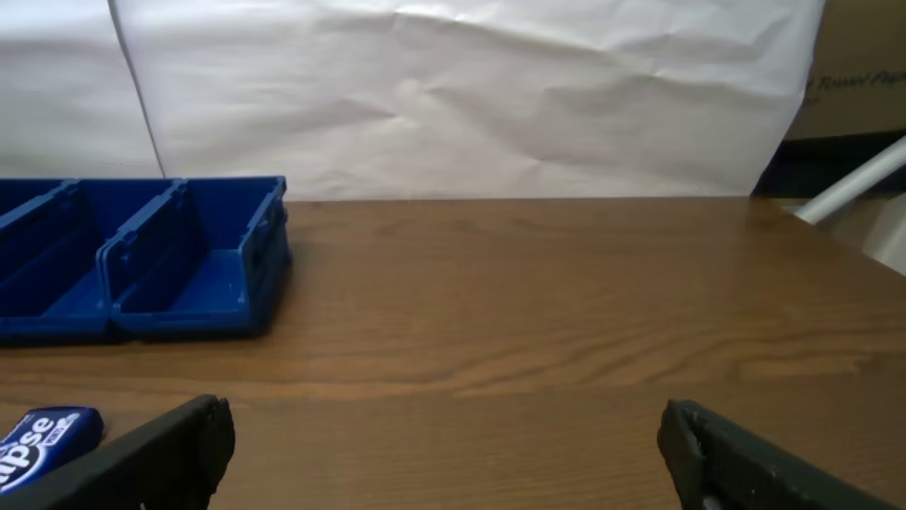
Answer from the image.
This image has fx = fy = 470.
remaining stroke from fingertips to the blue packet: 0.105 meters
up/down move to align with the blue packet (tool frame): 0.136 meters down
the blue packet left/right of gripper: left
